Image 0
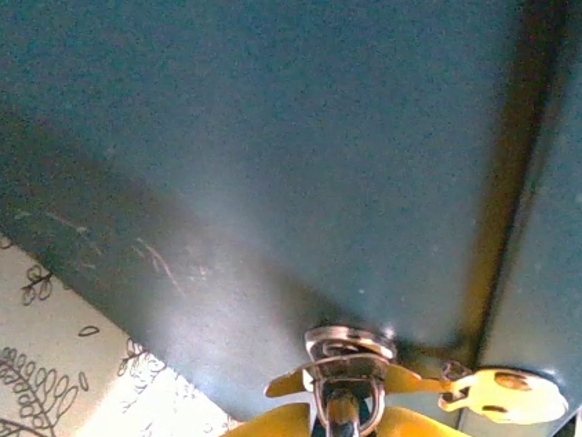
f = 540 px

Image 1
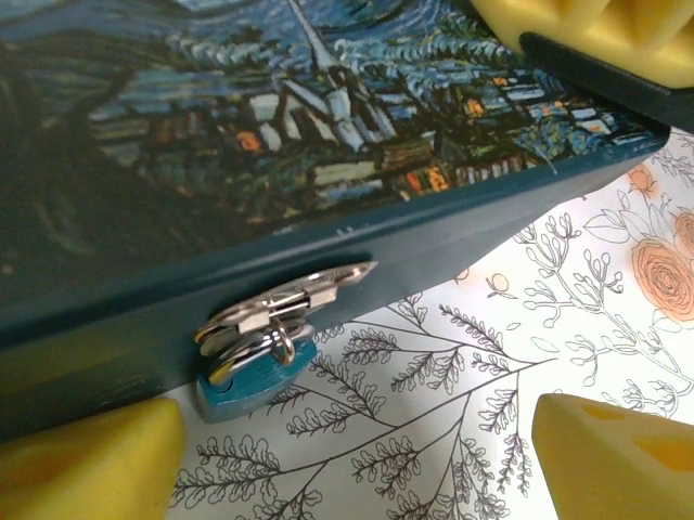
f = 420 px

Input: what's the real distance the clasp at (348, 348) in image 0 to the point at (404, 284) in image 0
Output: 1.8 centimeters
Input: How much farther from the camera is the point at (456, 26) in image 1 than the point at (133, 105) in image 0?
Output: 2.6 centimeters
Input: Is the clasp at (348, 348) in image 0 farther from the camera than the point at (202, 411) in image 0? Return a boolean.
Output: False
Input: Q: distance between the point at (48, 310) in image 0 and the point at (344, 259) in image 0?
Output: 4.6 centimeters
